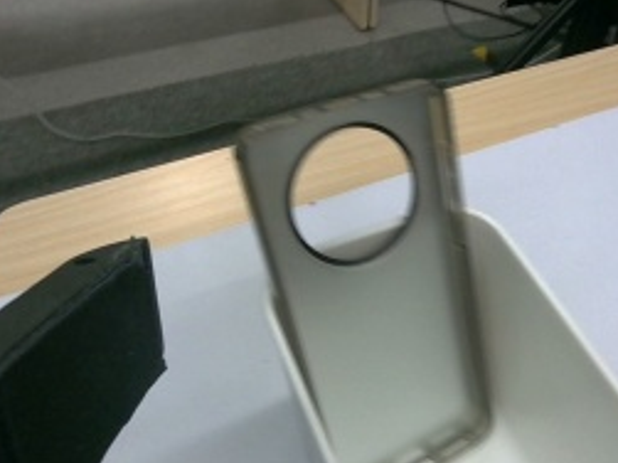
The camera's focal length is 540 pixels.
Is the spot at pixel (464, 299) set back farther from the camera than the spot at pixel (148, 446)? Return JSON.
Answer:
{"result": false}
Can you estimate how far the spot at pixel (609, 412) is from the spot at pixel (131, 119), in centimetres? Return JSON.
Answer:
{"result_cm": 149.9}
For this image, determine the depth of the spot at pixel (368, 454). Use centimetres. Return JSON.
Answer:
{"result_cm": 22.4}
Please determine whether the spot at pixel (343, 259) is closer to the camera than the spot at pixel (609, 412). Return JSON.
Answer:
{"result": false}
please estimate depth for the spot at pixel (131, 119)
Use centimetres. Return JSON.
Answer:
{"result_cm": 150.4}
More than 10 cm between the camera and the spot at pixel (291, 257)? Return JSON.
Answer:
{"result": true}
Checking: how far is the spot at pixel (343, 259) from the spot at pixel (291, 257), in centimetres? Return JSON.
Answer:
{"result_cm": 2.4}
